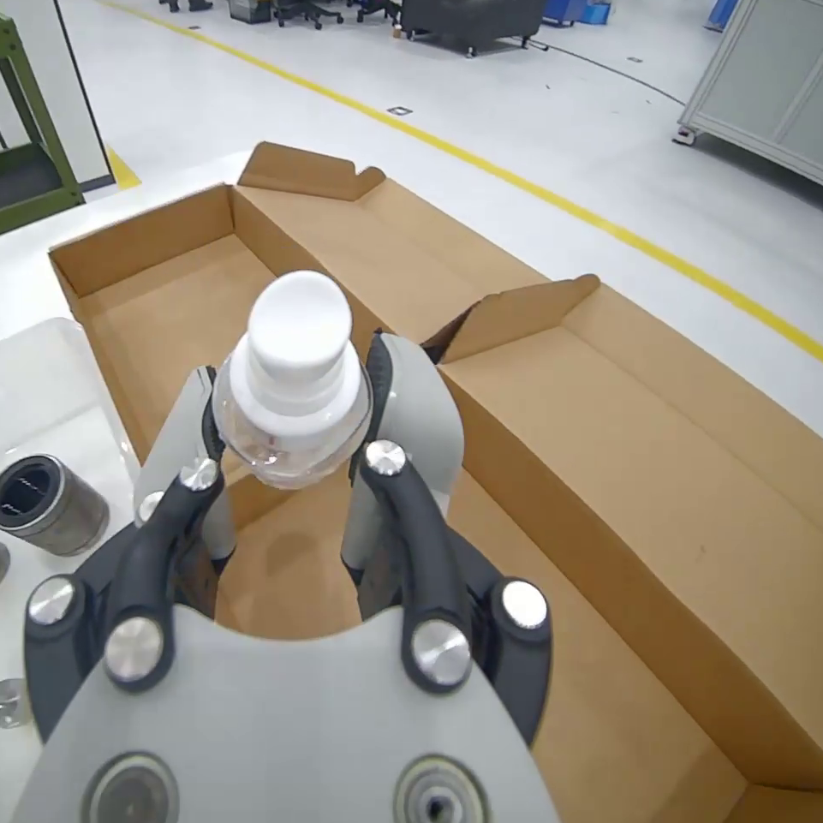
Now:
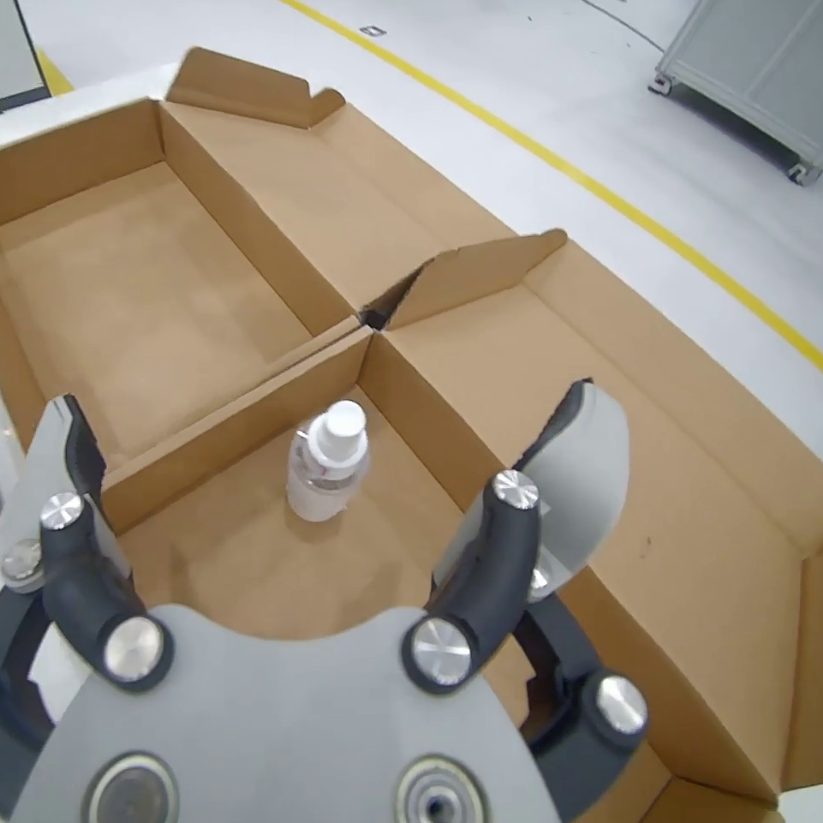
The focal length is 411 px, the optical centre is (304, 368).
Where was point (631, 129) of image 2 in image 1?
[658, 179]
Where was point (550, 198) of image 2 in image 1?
[582, 249]
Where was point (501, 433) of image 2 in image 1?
[552, 450]
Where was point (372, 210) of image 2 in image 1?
[418, 265]
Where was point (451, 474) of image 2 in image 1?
[508, 492]
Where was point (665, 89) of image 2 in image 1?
[690, 140]
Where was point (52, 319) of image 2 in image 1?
[147, 364]
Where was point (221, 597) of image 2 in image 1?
[302, 605]
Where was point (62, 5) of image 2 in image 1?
[125, 105]
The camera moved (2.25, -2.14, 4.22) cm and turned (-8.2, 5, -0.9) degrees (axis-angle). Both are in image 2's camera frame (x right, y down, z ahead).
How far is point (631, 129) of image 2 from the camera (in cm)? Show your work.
Same point in image 1: (658, 179)
Lens distortion: too large to triangulate
Depth by eye ≈ 179.1 cm
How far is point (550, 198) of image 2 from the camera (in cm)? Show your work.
Same point in image 1: (582, 249)
Lens distortion: too large to triangulate
Depth by eye ≈ 143.3 cm
